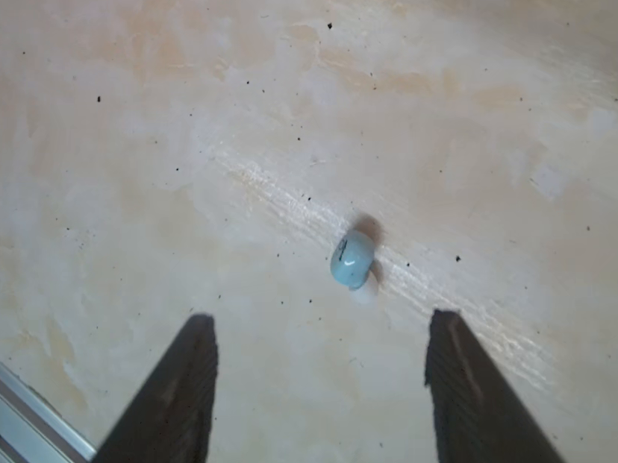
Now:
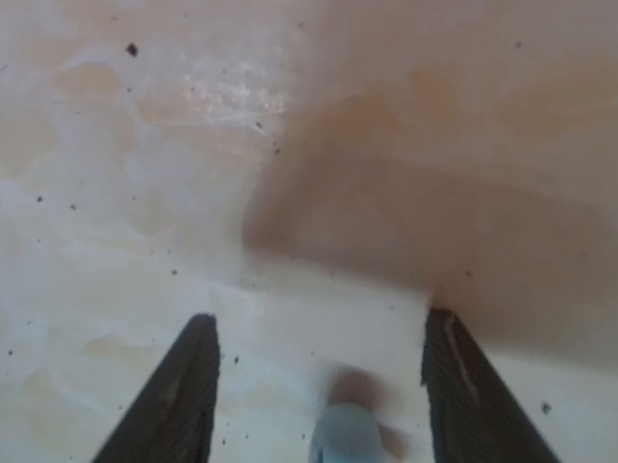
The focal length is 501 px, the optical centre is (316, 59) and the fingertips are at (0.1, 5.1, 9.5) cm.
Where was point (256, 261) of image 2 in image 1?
[344, 143]
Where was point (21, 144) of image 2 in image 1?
[253, 53]
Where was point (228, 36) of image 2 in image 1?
[373, 34]
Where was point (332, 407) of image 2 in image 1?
[354, 231]
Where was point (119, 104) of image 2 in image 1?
[312, 48]
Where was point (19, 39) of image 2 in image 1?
[280, 6]
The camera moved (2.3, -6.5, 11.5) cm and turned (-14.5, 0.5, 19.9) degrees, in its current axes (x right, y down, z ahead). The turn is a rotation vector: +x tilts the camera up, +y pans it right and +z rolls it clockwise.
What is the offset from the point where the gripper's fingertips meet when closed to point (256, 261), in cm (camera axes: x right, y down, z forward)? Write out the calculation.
Same point in image 1: (344, 143)
Lens distortion: small
Corrected for the turn = (344, 143) rotated by (14.5, -0.5, -19.9) degrees = (344, 4)
Shift in y = 4 - 261 = -257 px
Pixels from centre = 4 - 59 = -55 px
Depth = (focal length * move down - pixels from centre * move ahead) / shift = (501 * (-6.5) - (-55) * 11.5) / (-257) = (-3256.5 - (-632.5)) / (-257) = -2624 / (-257) = 10.2 cm
Right of the camera ~ -1.2 cm
Down from the camera ~ 3.8 cm
From the fingertips = (right, down, depth) - fingertips = (-1.2, 3.8, 10.2) - (0.1, 5.1, 9.5) = (-1.3, -1.3, 0.7) cm
Between the fingers? maybe
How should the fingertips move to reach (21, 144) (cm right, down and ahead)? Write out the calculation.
Same point in image 1: (253, 53)
Lens distortion: small
Corrected for the turn = (253, 53) rotated by (14.5, -0.5, -19.9) degrees = (226, -51)
Shift in x = 226 - 21 = 205 px
Pixels from centre = 226 - 316 = -90 px
Depth = (focal length * move right - pixels from centre * move ahead) / shift = (501 * 2.3 - (-90) * 11.5) / 205 = (1152.3 - (-1035)) / 205 = 2187.3 / 205 = 10.7 cm
Right of the camera = (x - centre x) * depth / focal length = (21 - 316) * 10.7 / 501 = -6.3 cm
Down from the camera = (y - centre y) * depth / focal length = (144 - 59) * 10.7 / 501 = 1.8 cm
From the fingertips = (right, down, depth) - fingertips = (-6.3, 1.8, 10.7) - (0.1, 5.1, 9.5) = (-6.4, -3.3, 1.2) cm
Between the fingers? no
